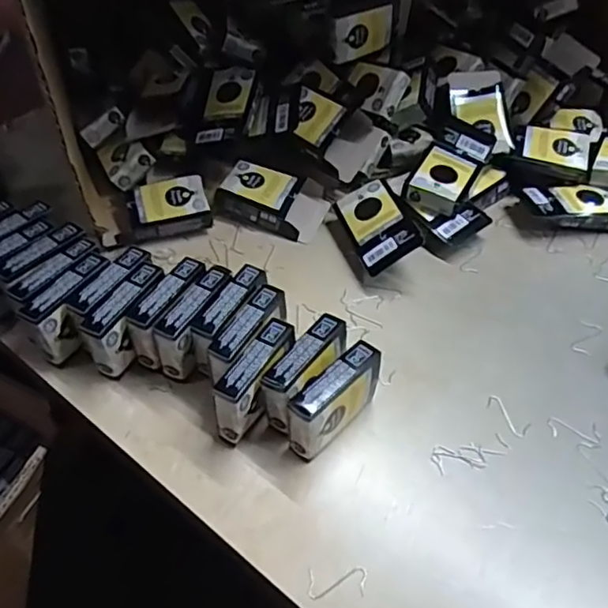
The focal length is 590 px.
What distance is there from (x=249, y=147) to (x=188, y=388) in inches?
10.29

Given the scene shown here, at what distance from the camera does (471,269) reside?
533 mm

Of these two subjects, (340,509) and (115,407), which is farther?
(115,407)

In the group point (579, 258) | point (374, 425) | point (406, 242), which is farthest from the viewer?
point (579, 258)

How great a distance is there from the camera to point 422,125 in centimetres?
61.8

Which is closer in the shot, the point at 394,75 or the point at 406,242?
the point at 406,242

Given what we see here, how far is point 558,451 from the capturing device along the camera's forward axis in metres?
0.415

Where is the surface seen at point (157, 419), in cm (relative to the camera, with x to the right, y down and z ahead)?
(-10.4, 8.2, 42.2)

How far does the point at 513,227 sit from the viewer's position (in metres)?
0.573

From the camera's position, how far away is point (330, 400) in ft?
1.234

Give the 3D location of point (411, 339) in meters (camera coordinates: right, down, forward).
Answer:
(0.087, 0.028, 0.475)

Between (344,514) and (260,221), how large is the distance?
0.282m

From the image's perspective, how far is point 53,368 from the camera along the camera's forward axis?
0.451 metres

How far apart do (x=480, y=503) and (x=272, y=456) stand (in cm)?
14.2

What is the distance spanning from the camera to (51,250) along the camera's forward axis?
45.6 centimetres

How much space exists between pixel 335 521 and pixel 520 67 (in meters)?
0.500

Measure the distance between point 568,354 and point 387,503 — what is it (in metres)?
0.199

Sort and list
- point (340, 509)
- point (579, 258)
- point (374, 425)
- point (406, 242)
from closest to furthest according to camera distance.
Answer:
point (340, 509) → point (374, 425) → point (406, 242) → point (579, 258)

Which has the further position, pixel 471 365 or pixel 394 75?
pixel 394 75

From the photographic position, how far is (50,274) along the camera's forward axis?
439 millimetres

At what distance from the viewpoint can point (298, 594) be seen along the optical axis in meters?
0.347

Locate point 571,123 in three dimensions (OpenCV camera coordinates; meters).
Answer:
(0.291, -0.196, 0.645)

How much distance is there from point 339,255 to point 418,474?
0.219 metres
